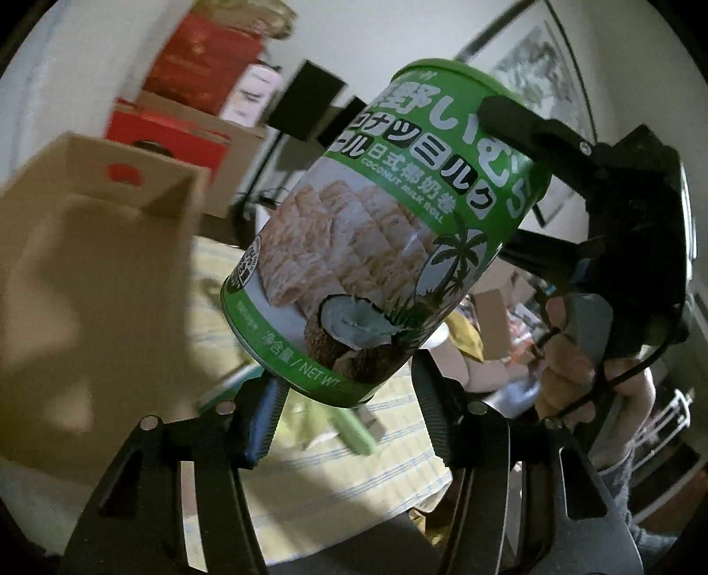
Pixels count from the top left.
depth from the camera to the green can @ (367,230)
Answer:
81 millimeters
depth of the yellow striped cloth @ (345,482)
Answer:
230 millimeters
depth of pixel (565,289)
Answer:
143 millimeters
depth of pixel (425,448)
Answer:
336 millimeters
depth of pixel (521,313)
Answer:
1824 millimeters
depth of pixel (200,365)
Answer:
229 millimeters
